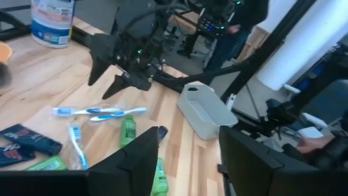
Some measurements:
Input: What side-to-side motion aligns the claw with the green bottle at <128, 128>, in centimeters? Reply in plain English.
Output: The off-center distance of the green bottle at <128, 128> from the gripper centerline is 12.9 cm to the left.
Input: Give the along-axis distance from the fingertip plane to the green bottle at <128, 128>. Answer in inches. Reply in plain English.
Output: The green bottle at <128, 128> lies ahead of the gripper tips, along the gripper axis, by 11.7 in.
